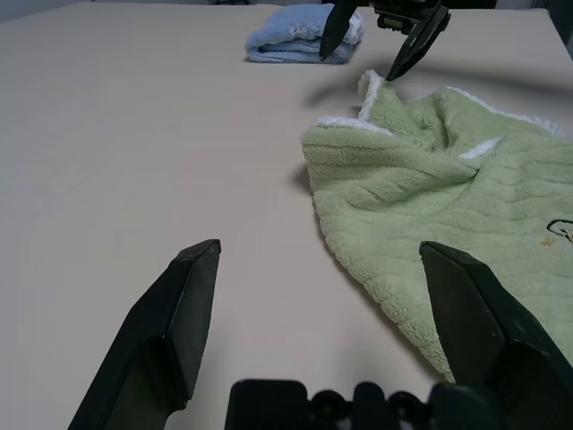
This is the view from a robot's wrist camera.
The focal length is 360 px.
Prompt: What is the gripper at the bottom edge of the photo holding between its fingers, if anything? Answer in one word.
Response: Nothing

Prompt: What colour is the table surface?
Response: Off-white or pale beige

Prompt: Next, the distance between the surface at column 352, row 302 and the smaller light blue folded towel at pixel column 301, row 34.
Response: The real-world distance between the surface at column 352, row 302 and the smaller light blue folded towel at pixel column 301, row 34 is approximately 0.403 m.

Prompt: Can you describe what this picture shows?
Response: A wrist camera looks past black gripper fingers at a pale table with a crumpled light green towel, a folded blue towel further back, and another dark gripper reaching in from the top.

